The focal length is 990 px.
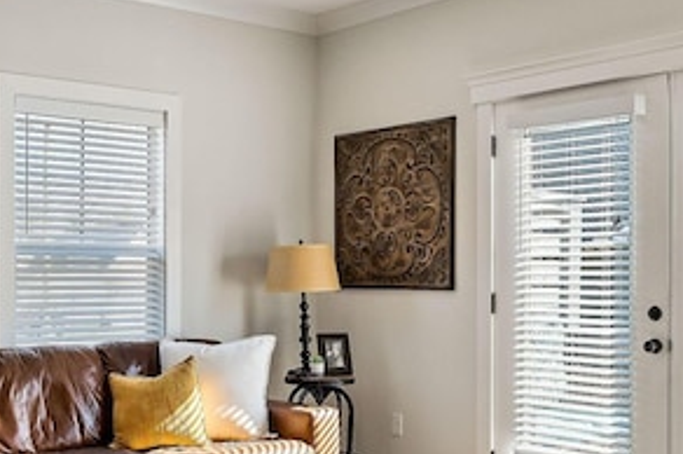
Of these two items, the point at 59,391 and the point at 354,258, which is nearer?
the point at 59,391

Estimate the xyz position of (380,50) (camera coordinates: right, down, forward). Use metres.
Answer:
(0.20, -0.98, 5.66)

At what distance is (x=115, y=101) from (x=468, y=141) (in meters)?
1.82

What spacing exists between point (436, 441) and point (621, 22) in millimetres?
2246

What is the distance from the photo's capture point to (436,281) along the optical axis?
5.30 metres

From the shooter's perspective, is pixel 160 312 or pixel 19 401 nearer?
pixel 19 401

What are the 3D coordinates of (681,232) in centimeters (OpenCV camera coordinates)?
(141, 3, 437)

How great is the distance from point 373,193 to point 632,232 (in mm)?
1567

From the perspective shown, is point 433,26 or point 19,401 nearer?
point 19,401

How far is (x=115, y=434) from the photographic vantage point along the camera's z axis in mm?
4342

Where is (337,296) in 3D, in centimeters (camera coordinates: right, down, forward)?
(-3, 41, 582)

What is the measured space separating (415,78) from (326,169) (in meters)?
0.82

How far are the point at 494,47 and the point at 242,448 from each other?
233 cm

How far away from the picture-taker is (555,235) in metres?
4.82

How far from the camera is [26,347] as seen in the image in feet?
15.0

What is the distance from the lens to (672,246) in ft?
14.4

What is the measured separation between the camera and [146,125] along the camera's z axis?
17.0 feet

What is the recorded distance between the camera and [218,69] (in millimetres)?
5541

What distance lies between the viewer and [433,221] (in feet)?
17.4

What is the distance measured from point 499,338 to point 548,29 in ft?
4.90

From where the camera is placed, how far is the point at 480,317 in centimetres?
507
